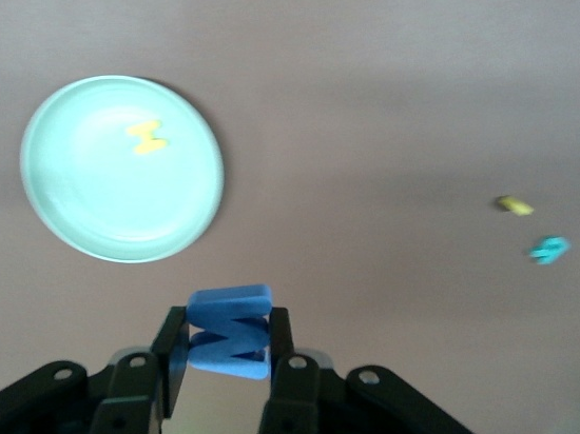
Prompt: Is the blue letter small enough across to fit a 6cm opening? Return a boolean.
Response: True

